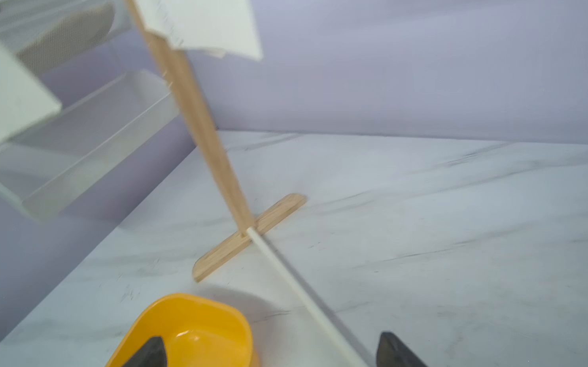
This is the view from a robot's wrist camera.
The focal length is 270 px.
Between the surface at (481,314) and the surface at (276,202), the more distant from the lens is the surface at (276,202).
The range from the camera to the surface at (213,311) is 30.3 centimeters.
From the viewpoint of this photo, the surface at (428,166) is 48.0 centimeters away.
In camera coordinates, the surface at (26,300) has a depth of 45.7 centimeters.
